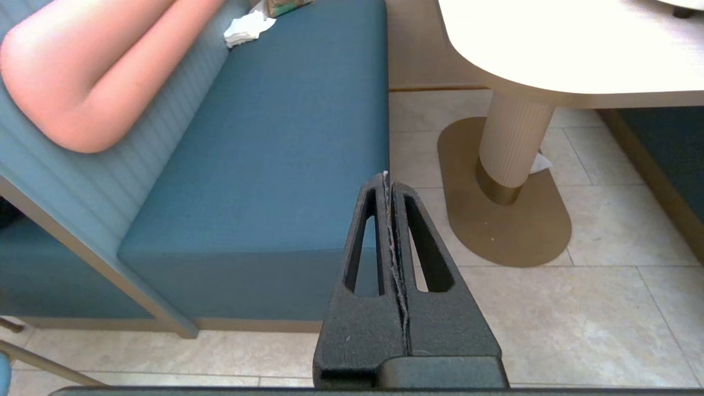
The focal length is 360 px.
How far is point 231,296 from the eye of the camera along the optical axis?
31.37 inches

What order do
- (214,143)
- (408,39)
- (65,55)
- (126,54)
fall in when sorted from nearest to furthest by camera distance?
(65,55)
(126,54)
(214,143)
(408,39)

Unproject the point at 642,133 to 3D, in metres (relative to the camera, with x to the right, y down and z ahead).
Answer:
(1.019, -0.234, 1.237)

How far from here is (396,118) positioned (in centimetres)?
156.3

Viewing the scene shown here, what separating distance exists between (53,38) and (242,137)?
1.271 feet

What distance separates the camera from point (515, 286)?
102.5 cm

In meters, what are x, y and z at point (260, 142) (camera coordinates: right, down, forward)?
(-0.211, -0.137, 0.837)

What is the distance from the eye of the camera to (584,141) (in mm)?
1380

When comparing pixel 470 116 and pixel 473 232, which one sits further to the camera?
pixel 470 116

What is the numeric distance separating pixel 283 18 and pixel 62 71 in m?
0.90

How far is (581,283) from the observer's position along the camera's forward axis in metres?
1.01

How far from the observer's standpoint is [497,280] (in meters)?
1.04

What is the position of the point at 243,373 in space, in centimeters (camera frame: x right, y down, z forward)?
(-28.1, 45.4, 93.2)

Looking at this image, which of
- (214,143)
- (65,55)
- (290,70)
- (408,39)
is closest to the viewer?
(65,55)

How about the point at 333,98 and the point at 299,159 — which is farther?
the point at 333,98

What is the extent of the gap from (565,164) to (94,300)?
151.8cm

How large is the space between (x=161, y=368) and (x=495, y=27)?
3.604 feet

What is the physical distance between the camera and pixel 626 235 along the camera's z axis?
3.620 feet

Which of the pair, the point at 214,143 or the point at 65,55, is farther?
the point at 214,143

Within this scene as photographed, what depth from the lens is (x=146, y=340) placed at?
3.310ft

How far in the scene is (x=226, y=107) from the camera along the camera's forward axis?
94.5cm

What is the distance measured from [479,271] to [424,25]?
1.03 metres

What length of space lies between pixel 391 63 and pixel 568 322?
48.18 inches
